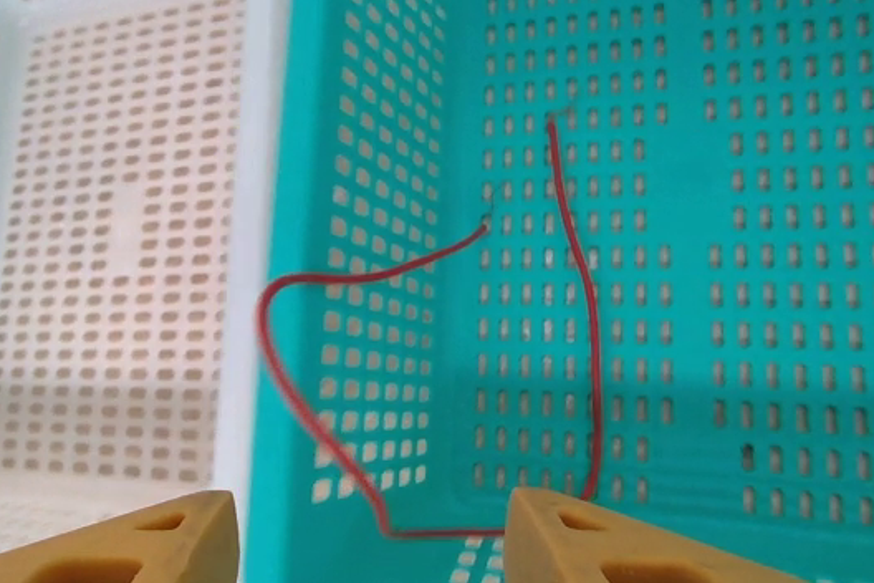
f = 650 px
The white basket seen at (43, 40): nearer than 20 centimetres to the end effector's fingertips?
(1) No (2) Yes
(1) No
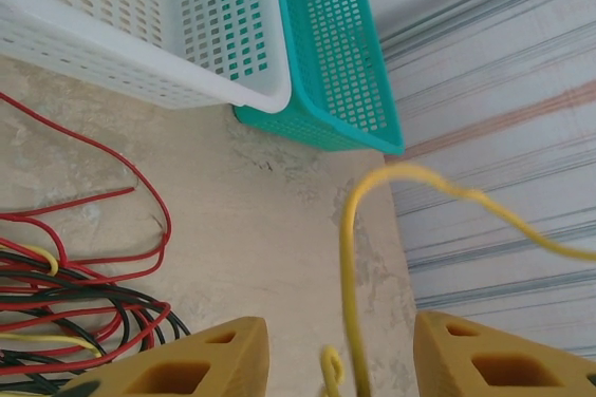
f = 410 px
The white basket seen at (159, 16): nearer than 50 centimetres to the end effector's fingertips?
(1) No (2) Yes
(2) Yes
